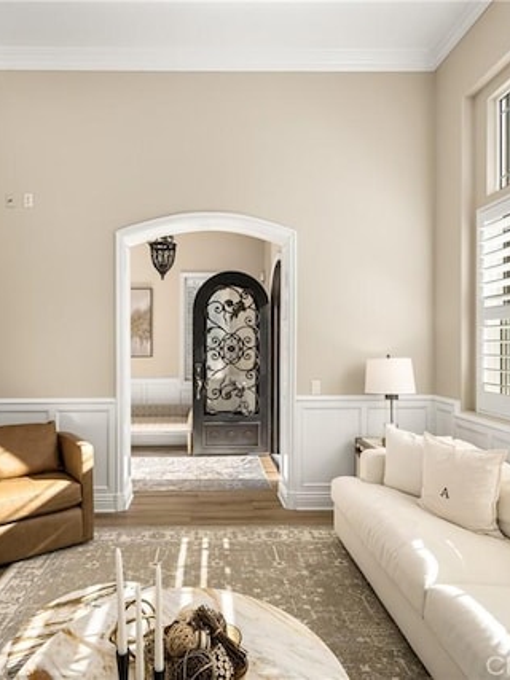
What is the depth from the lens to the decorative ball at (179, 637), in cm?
145.3
